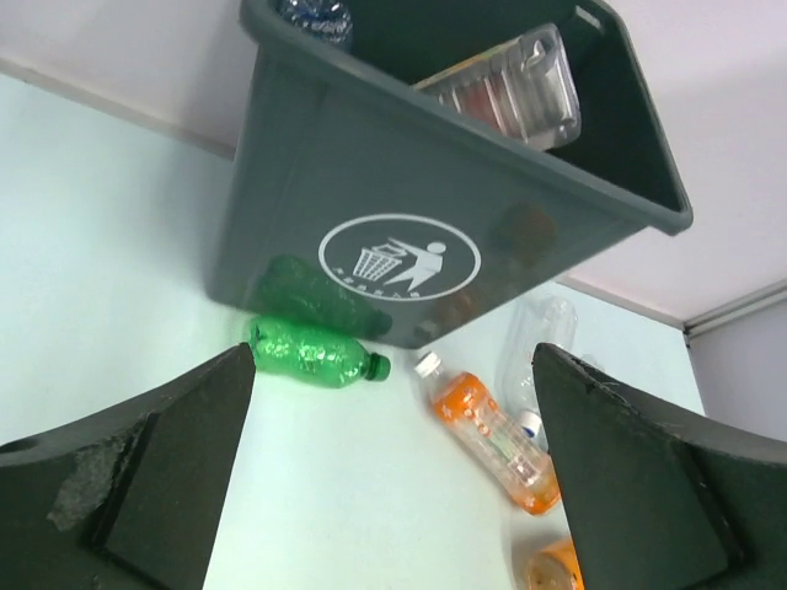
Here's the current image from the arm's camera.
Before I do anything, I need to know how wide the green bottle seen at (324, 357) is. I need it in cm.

5.7 cm.

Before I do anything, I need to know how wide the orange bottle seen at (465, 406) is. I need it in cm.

5.7 cm.

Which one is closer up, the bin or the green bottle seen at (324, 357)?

The bin.

